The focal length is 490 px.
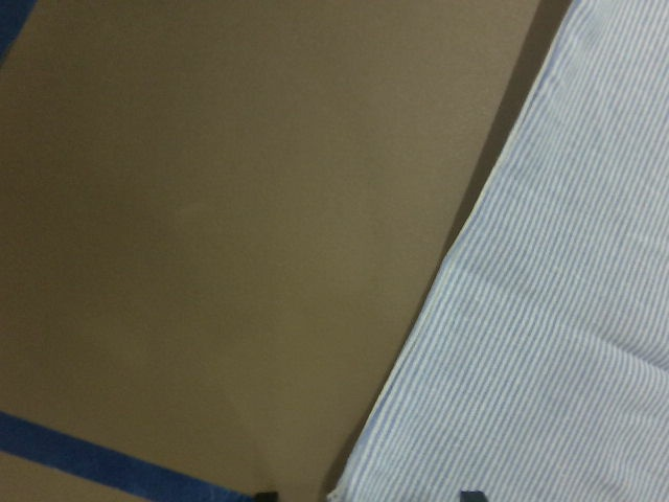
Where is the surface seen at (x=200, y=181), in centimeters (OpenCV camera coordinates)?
(-3.9, -2.1, 14.0)

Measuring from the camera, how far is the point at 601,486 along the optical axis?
15.9 centimetres

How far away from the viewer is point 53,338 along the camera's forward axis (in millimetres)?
131

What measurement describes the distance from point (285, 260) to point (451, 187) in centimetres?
5.8

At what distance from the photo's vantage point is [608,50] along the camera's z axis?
0.166 m

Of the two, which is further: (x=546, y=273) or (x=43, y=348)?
(x=546, y=273)

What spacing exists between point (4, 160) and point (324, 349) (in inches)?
4.02

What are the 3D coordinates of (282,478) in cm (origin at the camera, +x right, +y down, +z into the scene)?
(-1.5, 6.6, 14.3)

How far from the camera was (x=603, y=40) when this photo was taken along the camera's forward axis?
0.165m

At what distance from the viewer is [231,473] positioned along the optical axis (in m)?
0.140

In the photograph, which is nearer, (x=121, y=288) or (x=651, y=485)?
(x=121, y=288)

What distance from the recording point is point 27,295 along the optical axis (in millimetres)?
130

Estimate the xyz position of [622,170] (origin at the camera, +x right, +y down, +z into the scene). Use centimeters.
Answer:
(9.8, -2.8, 16.6)

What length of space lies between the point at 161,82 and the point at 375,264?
0.082 m

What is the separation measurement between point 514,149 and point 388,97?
0.044 meters

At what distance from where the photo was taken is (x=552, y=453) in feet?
0.511

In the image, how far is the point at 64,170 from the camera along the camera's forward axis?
0.433ft

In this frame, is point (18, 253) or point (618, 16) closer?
point (18, 253)

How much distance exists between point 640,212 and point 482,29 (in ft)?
0.269

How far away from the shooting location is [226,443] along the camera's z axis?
0.140 m

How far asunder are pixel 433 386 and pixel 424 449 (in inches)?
0.74
